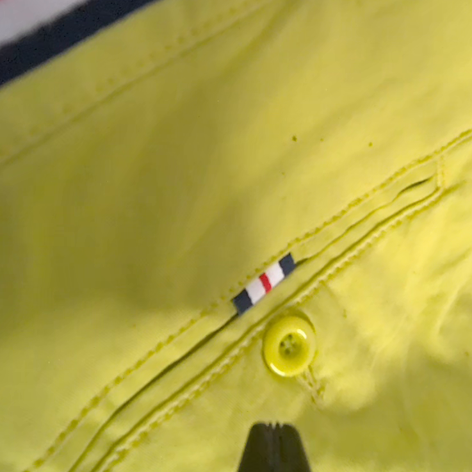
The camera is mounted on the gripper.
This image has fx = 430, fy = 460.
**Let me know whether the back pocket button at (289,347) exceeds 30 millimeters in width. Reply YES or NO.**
NO

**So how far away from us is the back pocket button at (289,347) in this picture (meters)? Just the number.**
0.112

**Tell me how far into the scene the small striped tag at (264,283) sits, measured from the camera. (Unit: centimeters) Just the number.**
10.5

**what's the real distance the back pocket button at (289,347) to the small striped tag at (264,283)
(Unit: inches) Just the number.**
0.8

